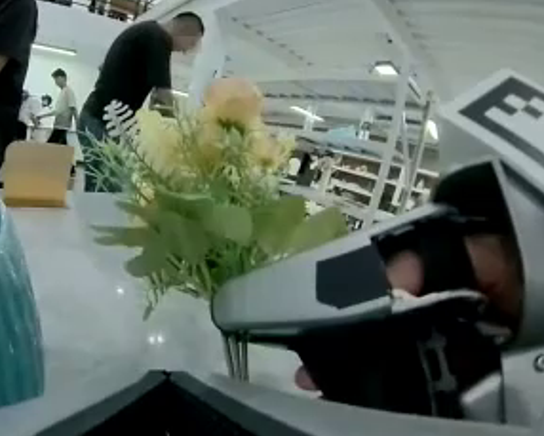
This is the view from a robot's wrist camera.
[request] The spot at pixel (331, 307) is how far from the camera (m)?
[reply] Roughly 0.10 metres
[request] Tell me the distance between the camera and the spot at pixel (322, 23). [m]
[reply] Roughly 3.15 metres
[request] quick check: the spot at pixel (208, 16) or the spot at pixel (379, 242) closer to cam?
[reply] The spot at pixel (379, 242)
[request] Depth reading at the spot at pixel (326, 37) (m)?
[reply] Roughly 3.51 metres
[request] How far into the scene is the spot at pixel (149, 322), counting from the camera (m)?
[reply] Roughly 0.23 metres
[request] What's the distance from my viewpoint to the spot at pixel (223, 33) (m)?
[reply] Roughly 2.99 metres
